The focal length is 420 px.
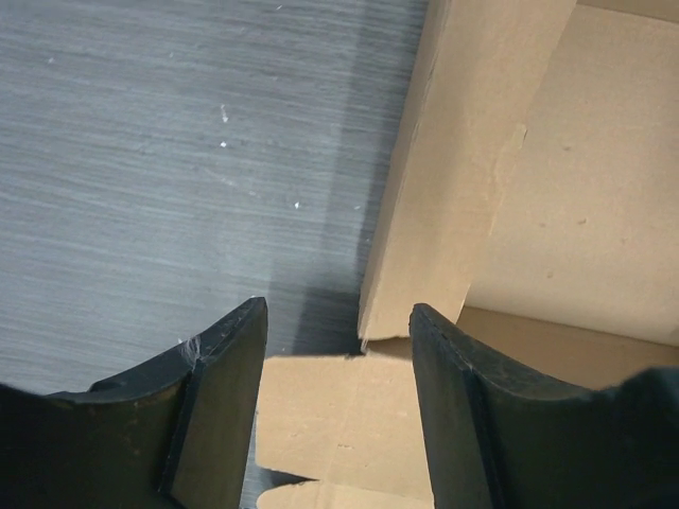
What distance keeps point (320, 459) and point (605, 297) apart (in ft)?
0.72

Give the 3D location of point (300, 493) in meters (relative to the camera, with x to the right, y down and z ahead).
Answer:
(-0.032, 0.194, 0.337)

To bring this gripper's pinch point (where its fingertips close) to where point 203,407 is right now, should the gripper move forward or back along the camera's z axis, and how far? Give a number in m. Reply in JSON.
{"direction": "back", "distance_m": 0.068}

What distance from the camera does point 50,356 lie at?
314 millimetres

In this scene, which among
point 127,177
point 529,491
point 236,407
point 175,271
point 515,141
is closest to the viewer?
point 529,491

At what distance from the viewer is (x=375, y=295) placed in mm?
208

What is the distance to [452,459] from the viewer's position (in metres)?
0.09

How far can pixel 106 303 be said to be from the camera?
29.2cm

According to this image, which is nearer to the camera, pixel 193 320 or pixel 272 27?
pixel 272 27

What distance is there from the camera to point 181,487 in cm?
7.4

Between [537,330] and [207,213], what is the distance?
0.22 meters

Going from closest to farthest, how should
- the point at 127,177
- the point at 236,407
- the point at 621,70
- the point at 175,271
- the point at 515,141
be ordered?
the point at 236,407 → the point at 515,141 → the point at 621,70 → the point at 127,177 → the point at 175,271

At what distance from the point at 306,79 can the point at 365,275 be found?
12.0 centimetres

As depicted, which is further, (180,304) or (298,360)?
(180,304)

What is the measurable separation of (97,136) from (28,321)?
157mm

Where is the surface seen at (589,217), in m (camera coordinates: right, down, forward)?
(0.148, -0.023, 0.245)

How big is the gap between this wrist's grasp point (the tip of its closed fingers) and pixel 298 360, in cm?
9.7

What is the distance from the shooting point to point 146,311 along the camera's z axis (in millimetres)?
293

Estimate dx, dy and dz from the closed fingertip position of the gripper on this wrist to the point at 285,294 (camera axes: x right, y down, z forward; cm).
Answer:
(-3.4, 0.9, 13.1)

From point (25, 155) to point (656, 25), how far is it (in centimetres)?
36.0

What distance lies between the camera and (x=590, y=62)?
0.701ft

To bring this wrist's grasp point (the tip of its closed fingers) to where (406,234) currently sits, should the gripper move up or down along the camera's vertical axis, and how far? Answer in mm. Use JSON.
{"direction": "up", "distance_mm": 27}

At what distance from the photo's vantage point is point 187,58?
0.23m

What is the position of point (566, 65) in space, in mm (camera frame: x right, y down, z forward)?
(118, -100, 215)

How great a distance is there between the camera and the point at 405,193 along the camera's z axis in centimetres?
18.4

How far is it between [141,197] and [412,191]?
6.87 inches

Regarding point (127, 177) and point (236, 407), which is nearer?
point (236, 407)
